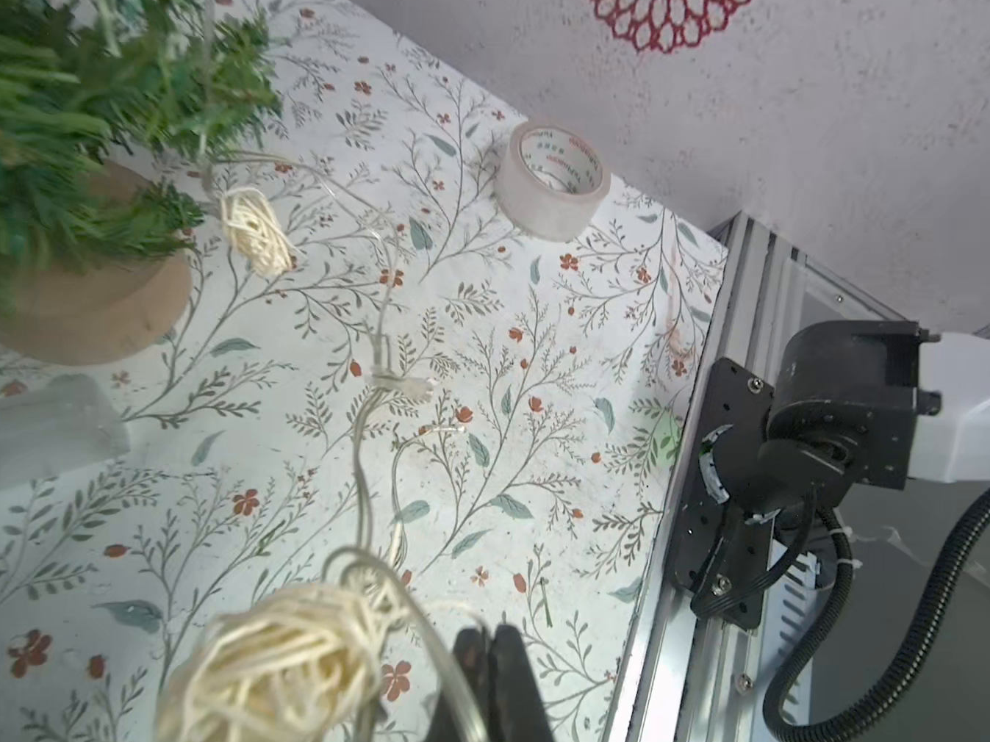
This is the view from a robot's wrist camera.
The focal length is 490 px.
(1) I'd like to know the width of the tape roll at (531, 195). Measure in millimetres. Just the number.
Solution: 89
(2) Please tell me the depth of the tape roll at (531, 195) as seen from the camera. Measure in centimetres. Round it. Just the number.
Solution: 42
